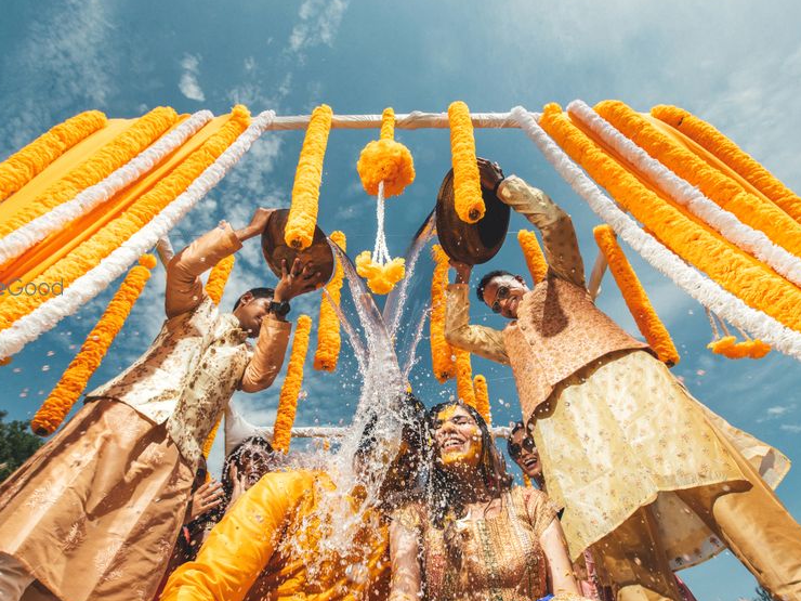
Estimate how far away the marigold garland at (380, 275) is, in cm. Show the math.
Edge pixels: (356, 271), (405, 271)
True size ≈ 28.6 cm
Size in the image = 405 - 356 = 49 px
Focal length ≈ 460 px
Distance from the camera = focal length * true size / size in the image = 460 * 28.6 / 49 = 268.5 cm
